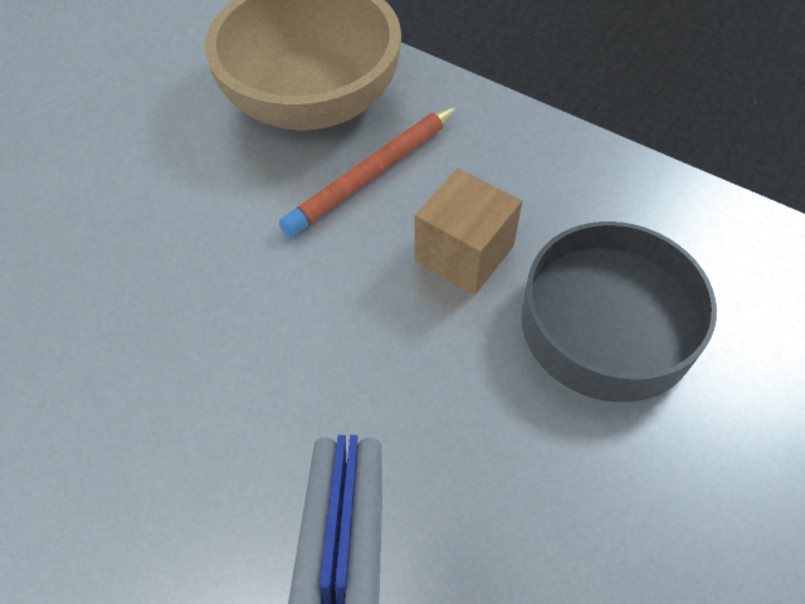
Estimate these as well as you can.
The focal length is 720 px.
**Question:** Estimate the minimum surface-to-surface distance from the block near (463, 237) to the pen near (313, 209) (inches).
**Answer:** Roughly 1.4 inches

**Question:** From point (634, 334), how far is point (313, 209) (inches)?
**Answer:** Roughly 5.3 inches

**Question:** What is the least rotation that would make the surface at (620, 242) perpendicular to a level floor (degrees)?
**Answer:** Roughly 1°

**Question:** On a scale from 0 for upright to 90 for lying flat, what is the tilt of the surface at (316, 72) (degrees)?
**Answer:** Roughly 90°

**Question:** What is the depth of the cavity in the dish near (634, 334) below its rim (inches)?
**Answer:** Roughly 0.6 inches

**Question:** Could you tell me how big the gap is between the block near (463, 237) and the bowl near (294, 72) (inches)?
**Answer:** Roughly 2.3 inches

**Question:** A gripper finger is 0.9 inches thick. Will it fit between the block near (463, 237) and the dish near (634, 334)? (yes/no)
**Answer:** No

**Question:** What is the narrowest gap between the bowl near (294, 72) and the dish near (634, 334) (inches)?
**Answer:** Roughly 4.0 inches

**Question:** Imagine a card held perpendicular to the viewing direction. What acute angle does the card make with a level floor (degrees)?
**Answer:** Roughly 32°

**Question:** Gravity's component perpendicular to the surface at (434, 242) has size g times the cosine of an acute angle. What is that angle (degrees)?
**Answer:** Roughly 90°

